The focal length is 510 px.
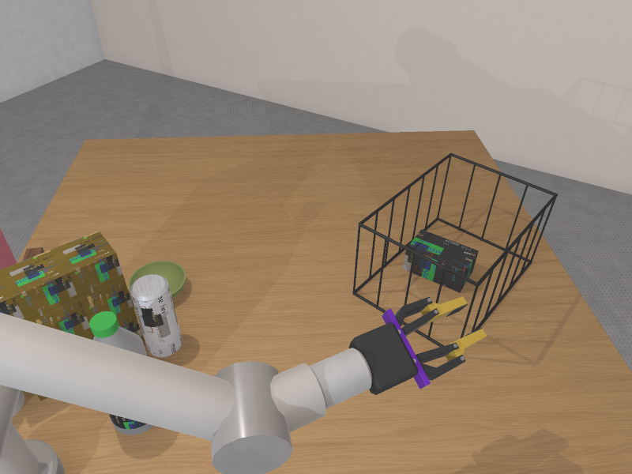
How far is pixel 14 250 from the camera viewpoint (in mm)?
2168

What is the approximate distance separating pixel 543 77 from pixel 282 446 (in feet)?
8.104

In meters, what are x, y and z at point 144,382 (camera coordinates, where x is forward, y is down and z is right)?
(0.446, 0.127, -0.150)

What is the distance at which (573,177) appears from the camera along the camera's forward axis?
264.3 centimetres

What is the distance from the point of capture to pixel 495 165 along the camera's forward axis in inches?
48.84

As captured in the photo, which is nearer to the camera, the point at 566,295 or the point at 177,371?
the point at 177,371

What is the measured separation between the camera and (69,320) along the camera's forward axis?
68.9cm

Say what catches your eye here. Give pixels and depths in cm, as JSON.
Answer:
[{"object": "can", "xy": [156, 314], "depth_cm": 72.7}, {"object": "box", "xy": [443, 255], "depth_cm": 90.3}]

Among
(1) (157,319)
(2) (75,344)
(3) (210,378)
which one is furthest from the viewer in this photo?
(1) (157,319)

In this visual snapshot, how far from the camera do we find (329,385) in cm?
50.0

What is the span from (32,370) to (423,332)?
57.8 cm

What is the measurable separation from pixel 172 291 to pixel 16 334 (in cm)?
46.9

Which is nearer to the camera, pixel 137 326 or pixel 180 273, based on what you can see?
pixel 137 326

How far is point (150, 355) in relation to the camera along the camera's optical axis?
79.4cm

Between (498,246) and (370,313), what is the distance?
0.316 meters

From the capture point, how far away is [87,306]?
0.697 m

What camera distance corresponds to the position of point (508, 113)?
2.622 meters

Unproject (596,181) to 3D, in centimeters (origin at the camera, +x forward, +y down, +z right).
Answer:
(260.0, -28.4, 142.9)
